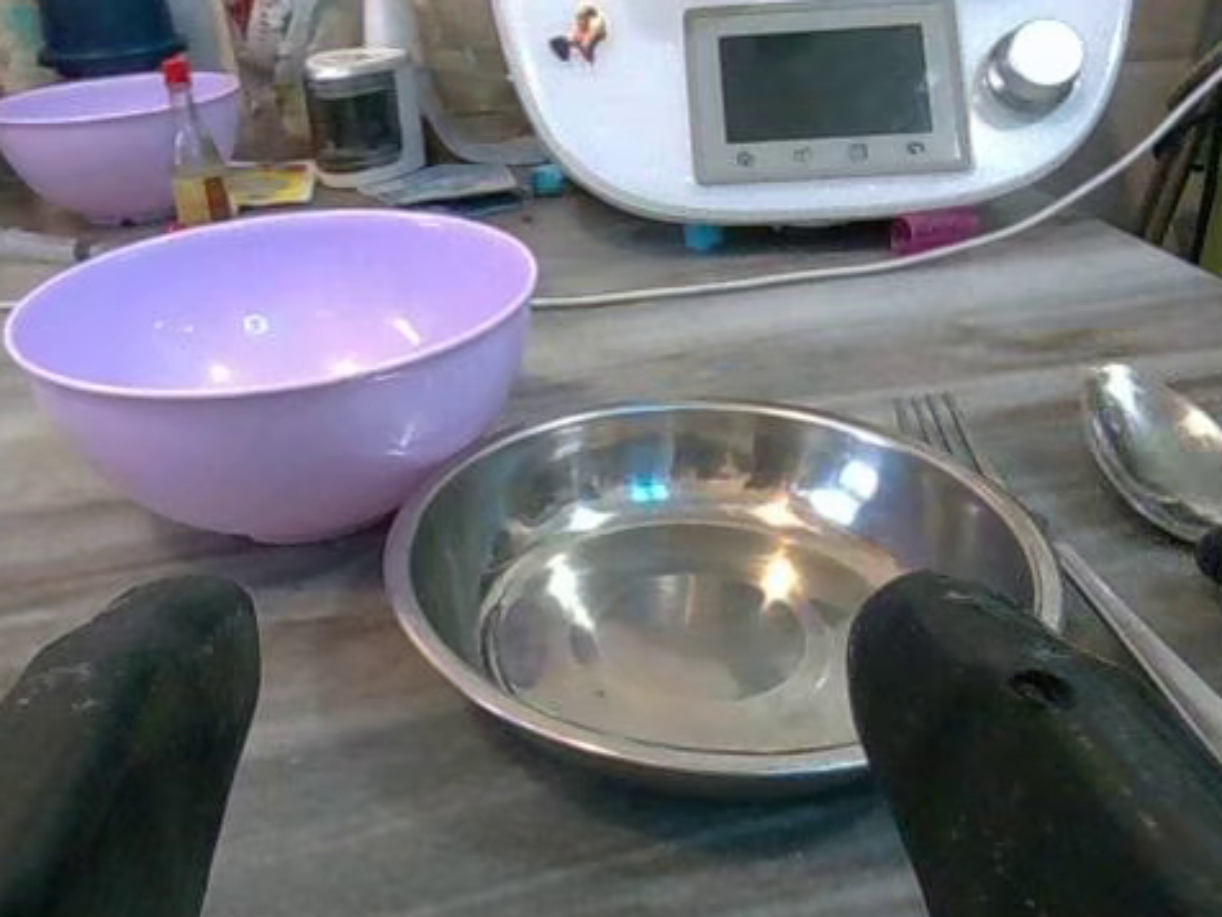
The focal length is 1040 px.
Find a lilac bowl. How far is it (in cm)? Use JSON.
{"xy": [373, 337], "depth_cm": 31.7}
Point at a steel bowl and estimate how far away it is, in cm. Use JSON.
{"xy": [637, 581], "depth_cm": 24.9}
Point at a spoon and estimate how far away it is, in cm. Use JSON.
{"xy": [1189, 479], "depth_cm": 26.8}
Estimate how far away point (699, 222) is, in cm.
45.1
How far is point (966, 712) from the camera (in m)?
0.077
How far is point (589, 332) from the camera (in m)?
0.399
